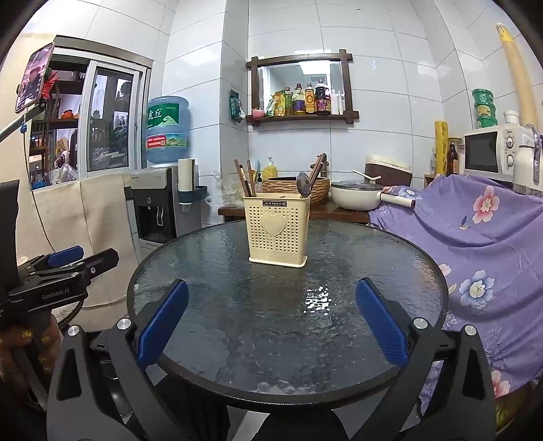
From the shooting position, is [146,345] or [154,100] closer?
[146,345]

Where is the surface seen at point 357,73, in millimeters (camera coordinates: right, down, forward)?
(611, -1030, 1115)

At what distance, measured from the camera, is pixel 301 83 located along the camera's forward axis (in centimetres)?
126.7

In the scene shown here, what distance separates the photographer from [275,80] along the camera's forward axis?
130.6cm

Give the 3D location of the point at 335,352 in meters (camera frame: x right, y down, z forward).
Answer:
(0.082, 0.172, 0.220)

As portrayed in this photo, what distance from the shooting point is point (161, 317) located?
0.082 meters

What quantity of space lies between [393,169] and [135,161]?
61.49 inches

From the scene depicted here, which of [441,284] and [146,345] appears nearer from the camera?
[146,345]

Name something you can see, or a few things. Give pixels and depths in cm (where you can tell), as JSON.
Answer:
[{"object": "round glass table", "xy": [238, 339]}, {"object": "spoon", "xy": [303, 185], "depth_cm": 40.3}, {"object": "round bench", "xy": [238, 322], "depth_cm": 28.9}]

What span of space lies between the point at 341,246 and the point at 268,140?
3.596ft

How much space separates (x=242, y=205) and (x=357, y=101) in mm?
1046

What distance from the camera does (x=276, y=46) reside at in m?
1.212

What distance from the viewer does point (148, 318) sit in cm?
7.6

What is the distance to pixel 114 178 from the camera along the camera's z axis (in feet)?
3.067

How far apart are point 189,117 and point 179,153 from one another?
0.264 metres

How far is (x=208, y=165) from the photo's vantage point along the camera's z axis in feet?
3.827

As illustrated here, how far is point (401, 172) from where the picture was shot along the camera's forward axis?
1.011 metres

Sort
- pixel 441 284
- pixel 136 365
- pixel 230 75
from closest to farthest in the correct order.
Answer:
pixel 136 365 → pixel 441 284 → pixel 230 75
